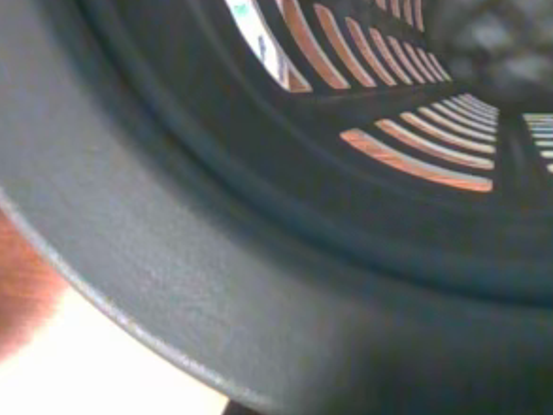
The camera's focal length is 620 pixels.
1. Depth estimate for the point at 446,23, please. No need to be exact. Don't use digits.
Two hundred eighty-seven millimetres
2. Give me the range from the camera to the point at 172,400. No need to be exact. Don't use digits.
Three hundred ninety-four millimetres
3. Camera-to-point at 136,370 range? No need to be exact. Don't use digits.
Four hundred millimetres
4. how far away is the point at 2,257 from the camera in this shot
No need to be exact. Don't use digits.
Four hundred twenty-three millimetres
5. please estimate depth for the point at 6,308
No need to be exact. Don't use digits.
Four hundred twenty-six millimetres
